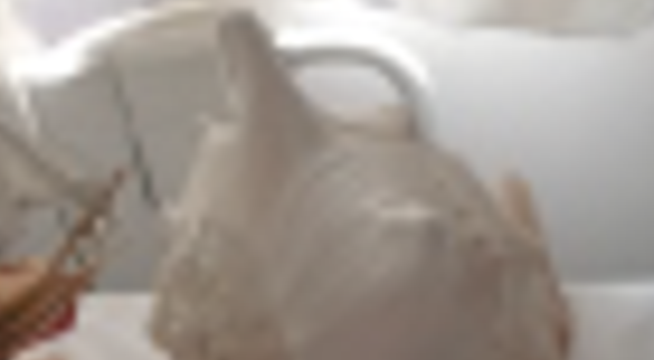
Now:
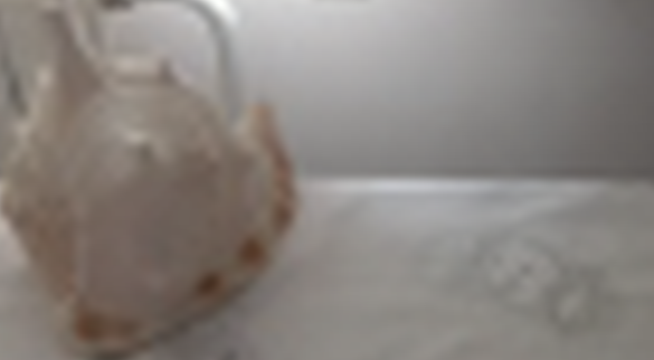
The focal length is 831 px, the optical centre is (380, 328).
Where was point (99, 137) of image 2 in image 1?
[330, 215]
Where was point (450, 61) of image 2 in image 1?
out of view
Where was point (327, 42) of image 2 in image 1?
[534, 118]
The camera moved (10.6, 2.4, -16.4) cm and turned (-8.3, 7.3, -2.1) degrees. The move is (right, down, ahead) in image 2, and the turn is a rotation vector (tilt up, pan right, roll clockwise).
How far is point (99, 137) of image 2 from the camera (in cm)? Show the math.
Match in image 1: (330, 215)
Lens distortion: too large to triangulate
Estimated depth ≈ 43.6 cm
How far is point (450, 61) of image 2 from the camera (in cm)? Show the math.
Match in image 1: out of view, so can't triangulate
Estimated depth ≈ 80.6 cm
